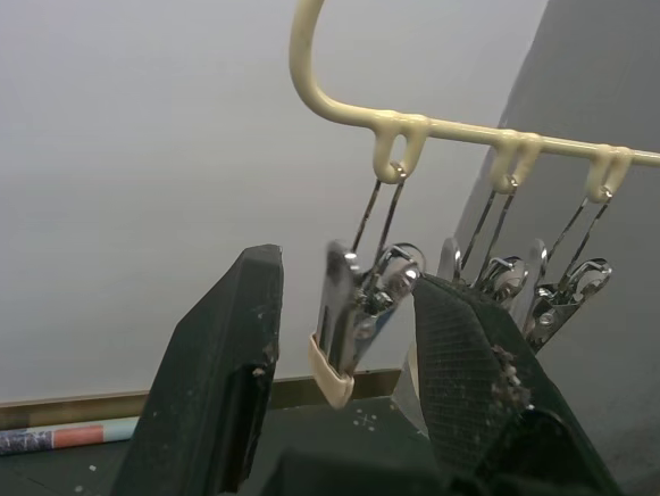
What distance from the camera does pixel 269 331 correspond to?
0.234ft

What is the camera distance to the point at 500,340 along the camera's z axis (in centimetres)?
7.2

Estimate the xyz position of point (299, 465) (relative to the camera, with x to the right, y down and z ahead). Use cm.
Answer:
(-0.3, 2.2, 4.4)

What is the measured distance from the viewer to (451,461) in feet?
0.242

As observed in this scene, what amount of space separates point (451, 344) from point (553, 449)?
0.98 inches

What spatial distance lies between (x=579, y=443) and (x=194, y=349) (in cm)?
5.6

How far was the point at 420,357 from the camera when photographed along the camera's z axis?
0.098m

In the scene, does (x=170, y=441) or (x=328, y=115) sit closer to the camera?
(x=170, y=441)

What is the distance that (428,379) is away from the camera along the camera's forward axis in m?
0.090

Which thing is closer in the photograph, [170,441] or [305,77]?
[170,441]

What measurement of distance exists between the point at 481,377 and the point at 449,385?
10 mm

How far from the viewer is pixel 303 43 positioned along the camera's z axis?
13.2 cm

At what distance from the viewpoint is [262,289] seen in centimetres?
7.9

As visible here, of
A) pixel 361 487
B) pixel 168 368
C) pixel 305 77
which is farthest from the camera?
pixel 305 77

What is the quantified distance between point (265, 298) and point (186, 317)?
0.046ft

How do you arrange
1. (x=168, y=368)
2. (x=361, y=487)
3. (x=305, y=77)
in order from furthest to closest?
(x=305, y=77) > (x=168, y=368) > (x=361, y=487)

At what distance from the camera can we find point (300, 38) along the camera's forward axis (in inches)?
5.14

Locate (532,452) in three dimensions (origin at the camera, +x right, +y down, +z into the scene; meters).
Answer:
(0.028, 0.029, 0.062)

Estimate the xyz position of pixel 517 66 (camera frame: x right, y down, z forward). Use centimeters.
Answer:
(37.5, -36.3, 89.3)

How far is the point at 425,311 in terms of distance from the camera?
0.326ft

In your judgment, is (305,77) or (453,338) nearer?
(453,338)
